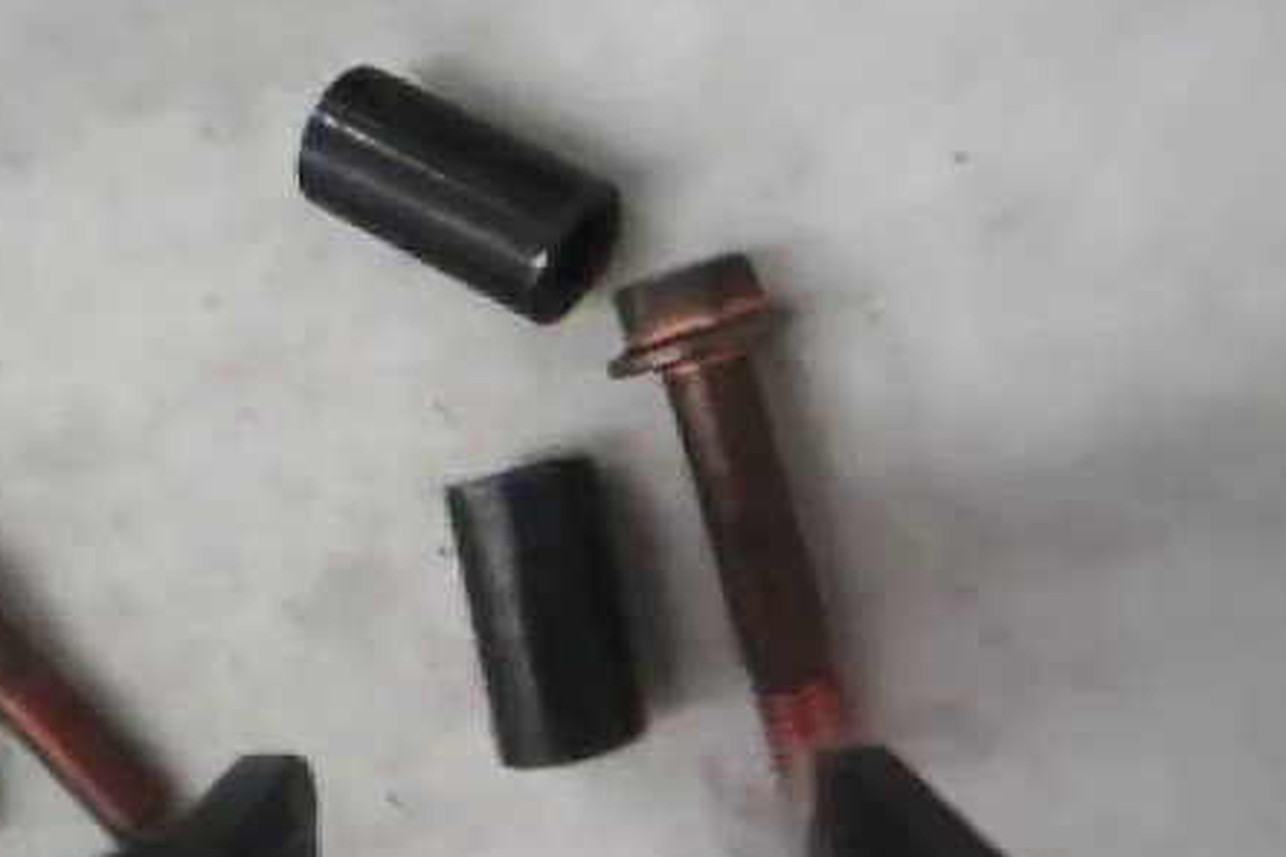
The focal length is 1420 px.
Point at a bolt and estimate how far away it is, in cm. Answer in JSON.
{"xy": [692, 321], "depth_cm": 15.3}
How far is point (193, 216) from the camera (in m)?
0.188
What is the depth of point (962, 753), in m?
0.160
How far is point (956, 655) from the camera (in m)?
0.159
